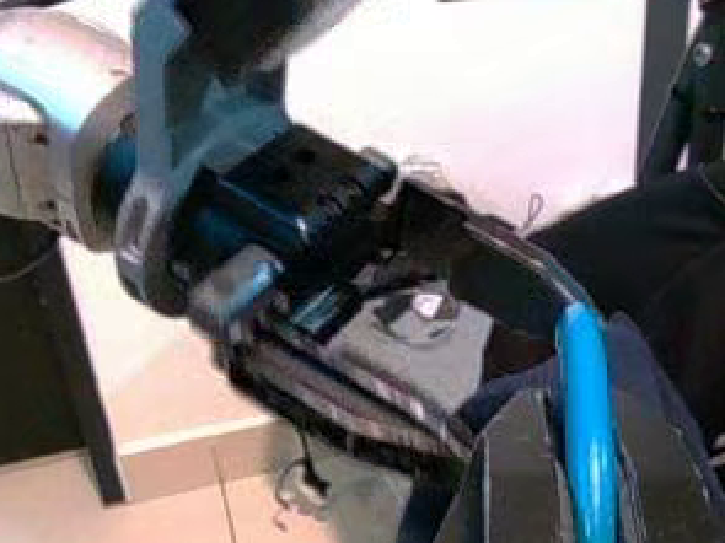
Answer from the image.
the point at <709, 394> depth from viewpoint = 39.3 centimeters
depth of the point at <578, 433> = 8.1 centimeters
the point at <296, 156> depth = 26.8 centimeters
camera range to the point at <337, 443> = 22.7 centimeters
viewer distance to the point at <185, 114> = 24.2 centimeters
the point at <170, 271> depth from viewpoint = 27.3 centimeters
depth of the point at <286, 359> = 23.6 centimeters
